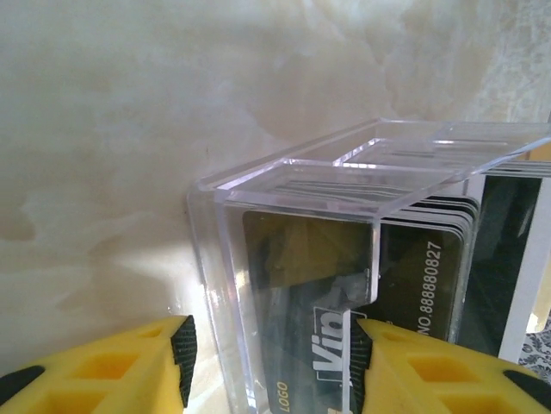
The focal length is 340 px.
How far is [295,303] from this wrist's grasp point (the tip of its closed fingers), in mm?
11

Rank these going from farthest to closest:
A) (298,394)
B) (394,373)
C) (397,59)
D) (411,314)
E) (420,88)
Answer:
(420,88), (397,59), (298,394), (411,314), (394,373)

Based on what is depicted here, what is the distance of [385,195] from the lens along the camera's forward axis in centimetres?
8.5

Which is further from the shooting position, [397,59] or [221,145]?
[397,59]

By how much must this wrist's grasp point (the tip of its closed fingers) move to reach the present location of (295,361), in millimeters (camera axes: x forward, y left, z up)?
(14, -7, -14)

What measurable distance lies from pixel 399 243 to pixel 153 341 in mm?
61

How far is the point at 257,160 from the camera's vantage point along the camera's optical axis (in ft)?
0.343

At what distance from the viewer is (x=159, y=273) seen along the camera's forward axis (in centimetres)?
9.1

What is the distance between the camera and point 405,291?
83 millimetres

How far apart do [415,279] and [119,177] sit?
0.074m

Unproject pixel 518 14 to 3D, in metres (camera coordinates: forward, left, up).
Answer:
(0.237, -0.176, 0.138)

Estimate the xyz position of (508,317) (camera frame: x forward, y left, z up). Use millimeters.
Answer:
(104, -74, -33)

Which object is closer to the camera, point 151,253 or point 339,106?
point 151,253

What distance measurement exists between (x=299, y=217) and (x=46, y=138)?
58 mm

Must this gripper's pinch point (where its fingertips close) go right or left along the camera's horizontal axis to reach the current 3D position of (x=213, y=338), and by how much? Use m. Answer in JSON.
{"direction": "left", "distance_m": 0.019}

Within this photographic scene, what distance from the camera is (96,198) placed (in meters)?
0.075

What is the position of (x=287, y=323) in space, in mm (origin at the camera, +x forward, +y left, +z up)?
(103, -5, -35)

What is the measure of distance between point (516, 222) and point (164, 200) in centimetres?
9.7

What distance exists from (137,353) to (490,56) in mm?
263

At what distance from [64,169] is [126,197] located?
0.015 meters

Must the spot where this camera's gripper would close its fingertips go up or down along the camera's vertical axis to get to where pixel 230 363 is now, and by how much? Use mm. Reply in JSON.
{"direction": "down", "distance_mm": 20}

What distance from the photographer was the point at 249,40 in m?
0.092

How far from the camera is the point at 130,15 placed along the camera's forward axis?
0.070m

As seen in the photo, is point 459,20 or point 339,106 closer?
point 339,106

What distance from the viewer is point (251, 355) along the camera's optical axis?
0.120 metres

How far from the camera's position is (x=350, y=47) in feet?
0.399

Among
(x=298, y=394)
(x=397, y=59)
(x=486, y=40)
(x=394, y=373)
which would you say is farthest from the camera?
(x=486, y=40)
